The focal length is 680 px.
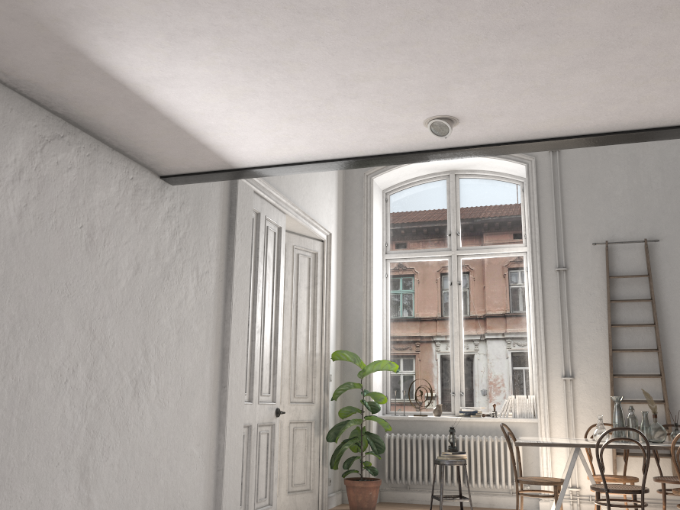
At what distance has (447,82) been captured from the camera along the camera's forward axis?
300 centimetres

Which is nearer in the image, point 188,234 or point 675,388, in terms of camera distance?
point 188,234

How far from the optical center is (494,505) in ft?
23.8

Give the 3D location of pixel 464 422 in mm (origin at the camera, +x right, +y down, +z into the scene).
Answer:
(1388, 1868, 7540)

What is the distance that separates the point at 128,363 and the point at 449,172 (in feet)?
17.9

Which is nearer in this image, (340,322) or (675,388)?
(675,388)

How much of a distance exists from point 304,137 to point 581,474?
16.5 feet

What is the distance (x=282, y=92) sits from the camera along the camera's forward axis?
10.3ft

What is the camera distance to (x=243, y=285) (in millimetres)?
5400

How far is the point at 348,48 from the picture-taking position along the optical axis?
273 cm

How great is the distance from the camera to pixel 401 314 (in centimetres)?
826

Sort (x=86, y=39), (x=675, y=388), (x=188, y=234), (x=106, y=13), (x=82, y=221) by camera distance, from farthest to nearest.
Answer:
(x=675, y=388), (x=188, y=234), (x=82, y=221), (x=86, y=39), (x=106, y=13)

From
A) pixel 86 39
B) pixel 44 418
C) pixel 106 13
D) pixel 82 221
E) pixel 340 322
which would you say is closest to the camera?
pixel 106 13

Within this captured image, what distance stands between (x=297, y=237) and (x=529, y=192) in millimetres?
2663

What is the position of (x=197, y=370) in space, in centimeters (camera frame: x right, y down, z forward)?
(-98, 79, 464)

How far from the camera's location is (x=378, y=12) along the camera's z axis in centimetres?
248

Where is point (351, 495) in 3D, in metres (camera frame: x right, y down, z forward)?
(0.12, 2.45, 6.87)

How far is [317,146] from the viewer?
3.78m

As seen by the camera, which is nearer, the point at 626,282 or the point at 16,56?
the point at 16,56

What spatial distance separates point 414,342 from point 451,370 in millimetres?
558

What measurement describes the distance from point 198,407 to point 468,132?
2.58m

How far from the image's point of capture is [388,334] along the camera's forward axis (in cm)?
823

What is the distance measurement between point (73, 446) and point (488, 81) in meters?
2.68
